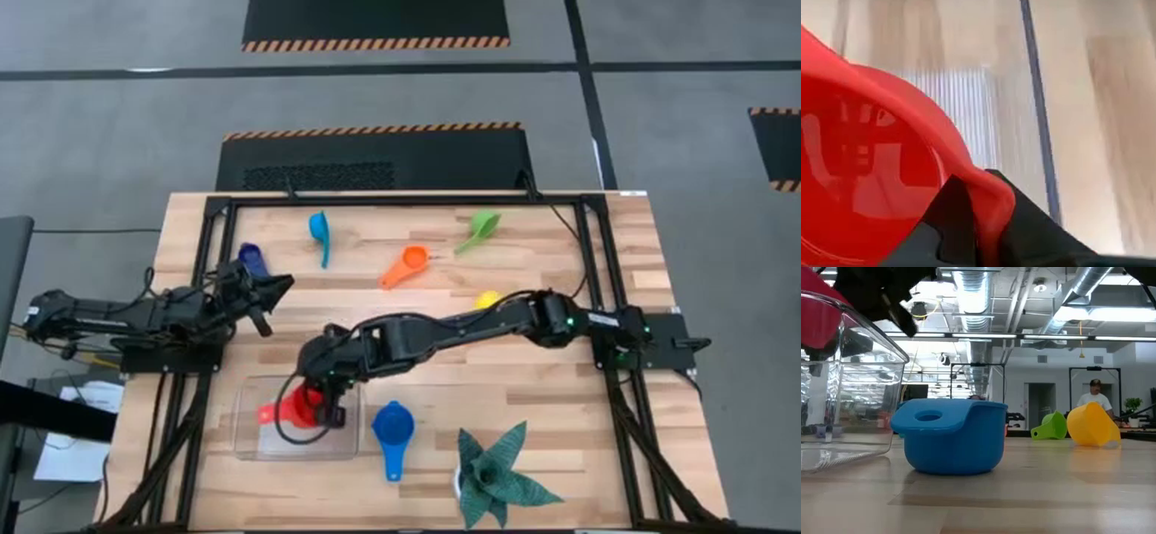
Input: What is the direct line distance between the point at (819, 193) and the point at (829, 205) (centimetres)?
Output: The Euclidean distance from the point at (819, 193) to the point at (829, 205) measures 0.5 cm.
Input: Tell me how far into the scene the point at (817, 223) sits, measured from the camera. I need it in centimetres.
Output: The photo places the point at (817, 223) at a depth of 12.7 cm.
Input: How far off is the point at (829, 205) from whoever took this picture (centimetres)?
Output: The point at (829, 205) is at a depth of 12.8 cm.
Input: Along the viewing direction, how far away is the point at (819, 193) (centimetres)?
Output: Seen from the camera, the point at (819, 193) lies at a depth of 12.7 cm.
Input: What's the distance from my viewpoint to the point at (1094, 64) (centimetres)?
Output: Looking through the camera, the point at (1094, 64) is about 26.7 cm away.
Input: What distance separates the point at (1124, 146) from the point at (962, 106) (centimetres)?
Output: From the point at (1124, 146) to the point at (962, 106) it is 10.2 cm.
